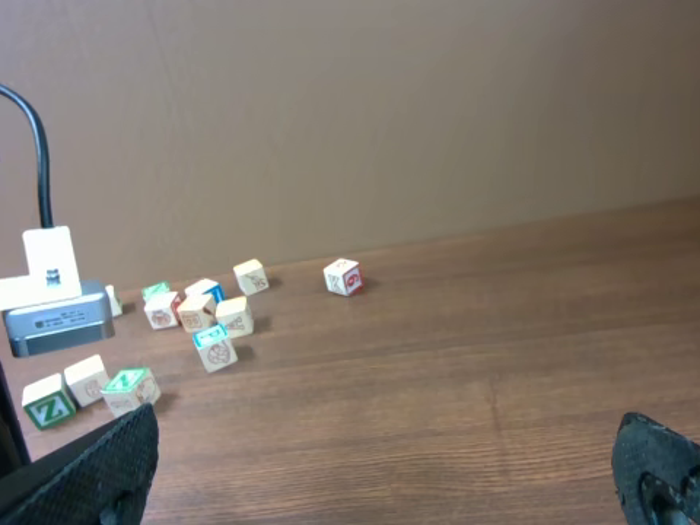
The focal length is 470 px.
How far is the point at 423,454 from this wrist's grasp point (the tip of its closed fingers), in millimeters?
244

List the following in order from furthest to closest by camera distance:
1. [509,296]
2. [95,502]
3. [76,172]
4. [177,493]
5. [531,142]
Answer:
[76,172] > [531,142] > [509,296] > [177,493] > [95,502]

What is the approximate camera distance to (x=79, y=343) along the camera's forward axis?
0.747 ft

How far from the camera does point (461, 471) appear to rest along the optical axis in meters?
0.296

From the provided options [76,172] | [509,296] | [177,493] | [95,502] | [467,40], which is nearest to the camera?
[95,502]

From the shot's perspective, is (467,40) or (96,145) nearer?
(467,40)

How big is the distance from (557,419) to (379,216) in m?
0.363

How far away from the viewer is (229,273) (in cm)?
65.5

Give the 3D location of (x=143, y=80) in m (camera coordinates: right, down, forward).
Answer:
(-0.236, -0.209, 0.561)

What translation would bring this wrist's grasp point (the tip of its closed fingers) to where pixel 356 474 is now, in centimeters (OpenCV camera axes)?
(-0.2, 10.6, 21.8)

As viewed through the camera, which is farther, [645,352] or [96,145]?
[96,145]

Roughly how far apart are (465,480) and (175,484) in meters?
0.202

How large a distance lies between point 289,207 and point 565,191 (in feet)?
1.171

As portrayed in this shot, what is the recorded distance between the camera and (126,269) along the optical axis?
2.213 ft

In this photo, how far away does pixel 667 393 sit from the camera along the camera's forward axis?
31.2 cm

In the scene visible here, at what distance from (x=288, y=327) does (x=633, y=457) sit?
1.419ft

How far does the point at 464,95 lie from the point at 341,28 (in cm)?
15.8

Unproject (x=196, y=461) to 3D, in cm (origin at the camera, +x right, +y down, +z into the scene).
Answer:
(-11.2, 14.7, 35.7)

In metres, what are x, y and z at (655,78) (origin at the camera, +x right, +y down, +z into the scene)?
(0.358, -0.216, 0.523)

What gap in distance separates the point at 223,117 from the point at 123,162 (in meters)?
0.143

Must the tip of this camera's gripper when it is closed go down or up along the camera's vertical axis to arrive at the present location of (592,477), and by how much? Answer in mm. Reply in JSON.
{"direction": "down", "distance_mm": 94}

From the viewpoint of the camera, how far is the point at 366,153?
22.98 inches

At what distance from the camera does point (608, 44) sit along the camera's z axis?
51.1 centimetres

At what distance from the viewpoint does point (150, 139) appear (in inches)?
23.29

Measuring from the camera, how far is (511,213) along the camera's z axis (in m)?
0.607

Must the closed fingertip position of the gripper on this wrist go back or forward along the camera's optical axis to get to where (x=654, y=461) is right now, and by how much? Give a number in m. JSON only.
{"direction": "back", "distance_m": 0.017}

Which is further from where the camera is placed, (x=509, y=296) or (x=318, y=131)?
(x=318, y=131)
